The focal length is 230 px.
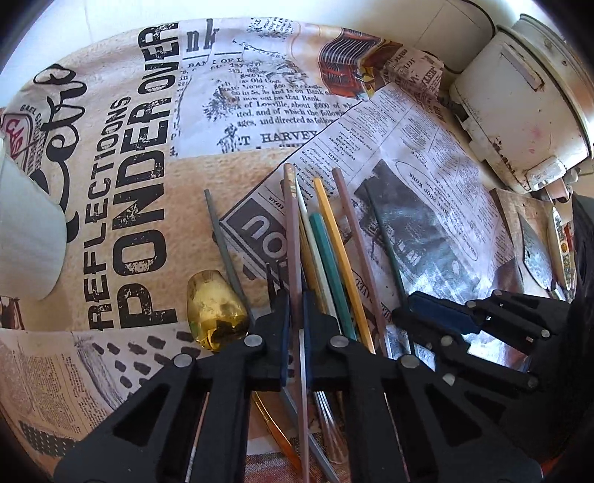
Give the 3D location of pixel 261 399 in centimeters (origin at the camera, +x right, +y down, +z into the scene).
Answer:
(-2.2, 9.5, 11.0)

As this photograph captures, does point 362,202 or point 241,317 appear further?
point 362,202

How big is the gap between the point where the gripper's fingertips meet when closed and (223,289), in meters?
0.043

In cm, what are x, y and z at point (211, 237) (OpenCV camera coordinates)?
(-5.3, -0.1, 13.2)

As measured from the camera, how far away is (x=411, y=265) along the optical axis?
158 mm

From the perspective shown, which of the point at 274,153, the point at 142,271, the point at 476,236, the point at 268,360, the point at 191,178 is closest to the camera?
the point at 268,360

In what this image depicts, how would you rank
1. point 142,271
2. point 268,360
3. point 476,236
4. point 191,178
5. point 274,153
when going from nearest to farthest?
point 268,360 → point 142,271 → point 191,178 → point 274,153 → point 476,236

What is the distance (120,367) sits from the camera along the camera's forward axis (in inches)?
3.63

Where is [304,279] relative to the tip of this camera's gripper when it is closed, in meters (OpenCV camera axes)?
(0.005, -0.011, 0.004)

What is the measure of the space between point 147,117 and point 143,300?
0.494 ft

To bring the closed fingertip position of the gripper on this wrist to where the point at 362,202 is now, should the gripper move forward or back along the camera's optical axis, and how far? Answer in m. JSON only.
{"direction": "forward", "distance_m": 0.034}

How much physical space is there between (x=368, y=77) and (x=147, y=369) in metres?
0.368

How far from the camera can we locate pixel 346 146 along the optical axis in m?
0.179

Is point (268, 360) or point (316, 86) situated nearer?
point (268, 360)

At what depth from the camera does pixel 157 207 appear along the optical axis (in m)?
0.128

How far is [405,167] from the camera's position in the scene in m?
0.192

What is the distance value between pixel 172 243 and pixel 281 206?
0.074 metres

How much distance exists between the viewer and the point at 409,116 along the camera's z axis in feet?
0.740

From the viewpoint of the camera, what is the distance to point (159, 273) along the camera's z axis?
0.118 meters

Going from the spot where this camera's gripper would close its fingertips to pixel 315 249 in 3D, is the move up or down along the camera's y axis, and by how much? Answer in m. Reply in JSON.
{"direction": "up", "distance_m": 0.029}

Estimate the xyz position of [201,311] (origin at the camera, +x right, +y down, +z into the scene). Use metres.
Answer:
(-0.054, 0.040, 0.116)

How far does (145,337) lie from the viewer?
10.4 cm

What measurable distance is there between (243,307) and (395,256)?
11.2 centimetres

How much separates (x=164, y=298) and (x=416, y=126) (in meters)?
0.299

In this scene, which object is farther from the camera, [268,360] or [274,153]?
[274,153]

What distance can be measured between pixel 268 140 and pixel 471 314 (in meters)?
0.188

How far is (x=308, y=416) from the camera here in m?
0.112
